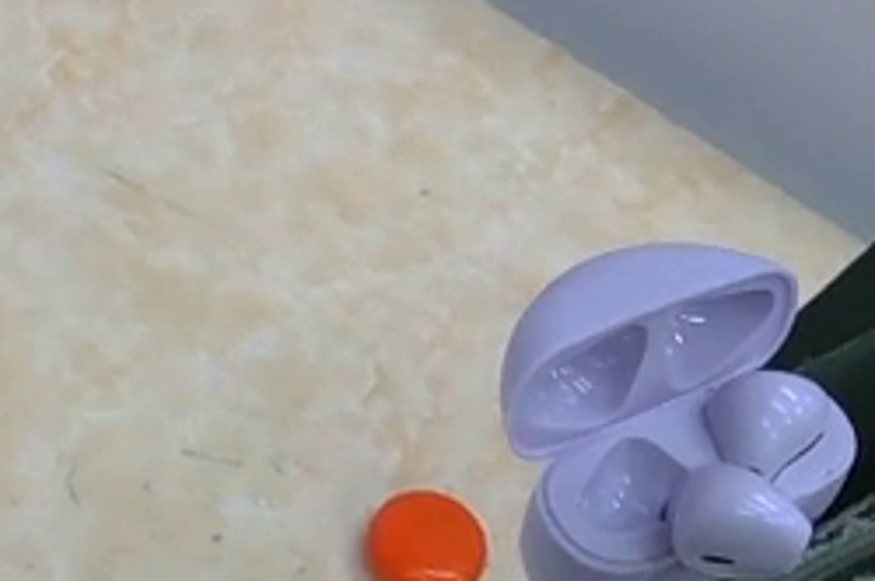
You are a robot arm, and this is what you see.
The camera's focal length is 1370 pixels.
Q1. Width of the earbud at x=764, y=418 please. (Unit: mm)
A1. The breadth of the earbud at x=764, y=418 is about 15 mm.

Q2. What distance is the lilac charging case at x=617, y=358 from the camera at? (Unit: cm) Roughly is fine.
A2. The lilac charging case at x=617, y=358 is at a depth of 18 cm.

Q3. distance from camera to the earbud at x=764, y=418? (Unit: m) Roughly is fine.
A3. Looking through the camera, the earbud at x=764, y=418 is about 0.18 m away.

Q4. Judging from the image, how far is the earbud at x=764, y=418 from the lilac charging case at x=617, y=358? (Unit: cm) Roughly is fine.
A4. In the real scene, the earbud at x=764, y=418 and the lilac charging case at x=617, y=358 are separated by 2 cm, point to point.

